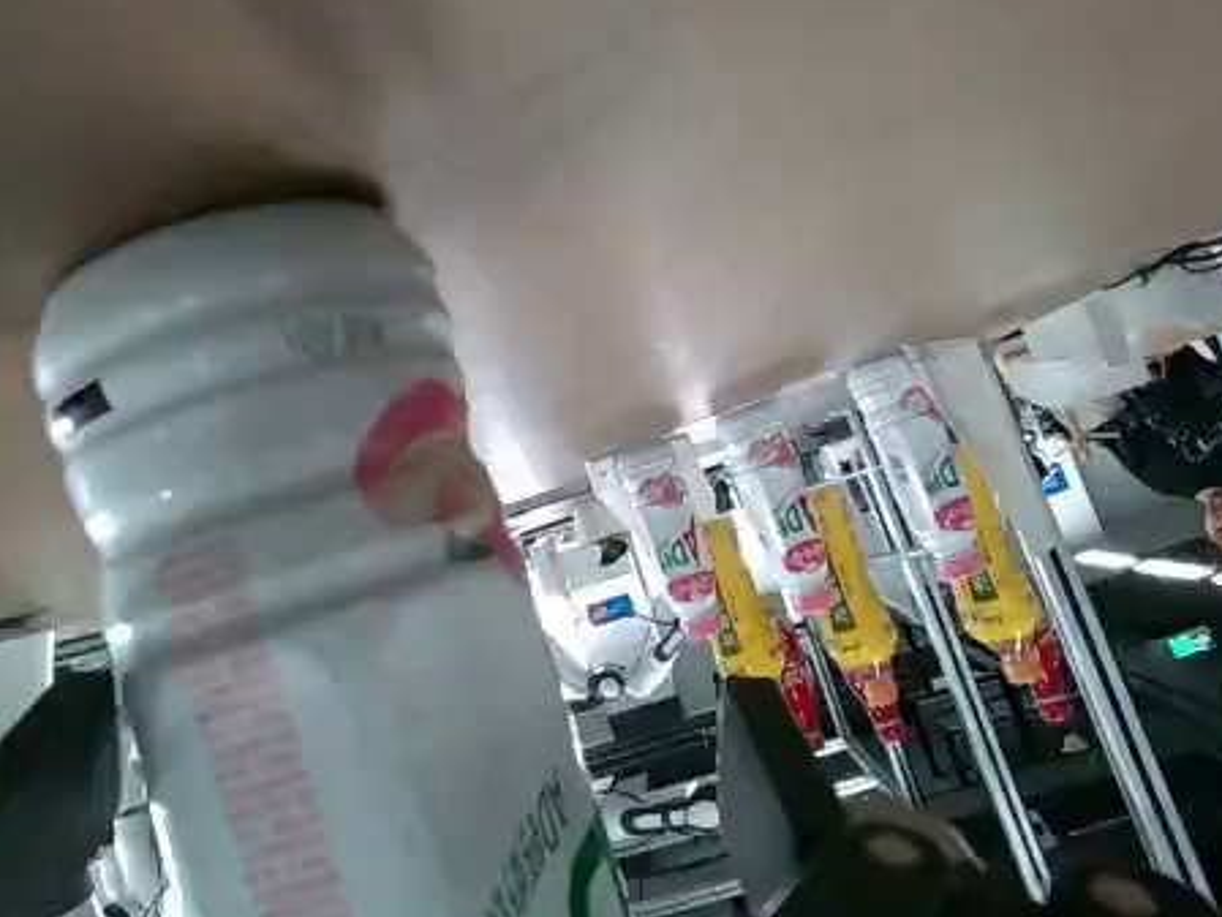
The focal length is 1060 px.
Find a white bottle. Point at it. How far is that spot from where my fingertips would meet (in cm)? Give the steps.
Where the fingertips would meet: at (425, 692), depth ≈ 15.6 cm
White bottle: at (371, 790), depth ≈ 13.2 cm
Forward = object depth − fingertip depth = 13.2 − 15.6 = -2.4 cm
Right of the fingertips ≈ -0.5 cm
Down from the fingertips ≈ 0.5 cm
Total distance = √(forward² + right² + down²) = √((-2.4)² + (-0.5)² + 0.5²) = 2.5 cm
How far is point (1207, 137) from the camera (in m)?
0.35
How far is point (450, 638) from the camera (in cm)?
14.2
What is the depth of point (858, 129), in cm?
21.1
